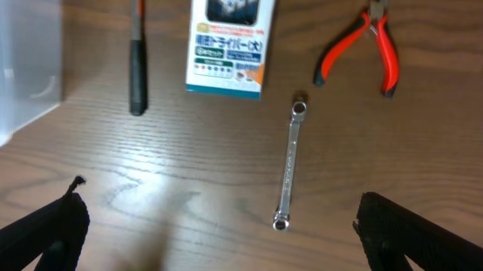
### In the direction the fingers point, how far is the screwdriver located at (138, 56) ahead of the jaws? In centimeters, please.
21.9

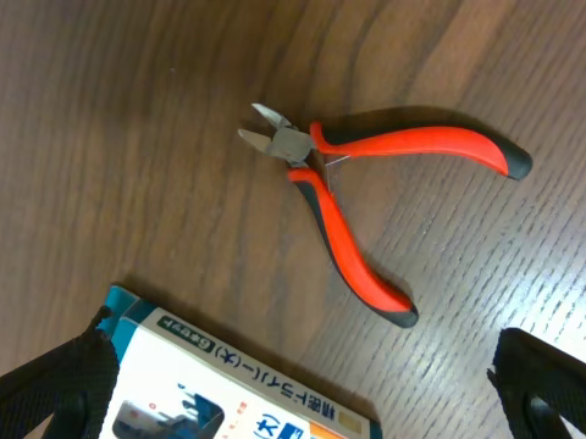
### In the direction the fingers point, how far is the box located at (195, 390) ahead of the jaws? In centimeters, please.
5.3

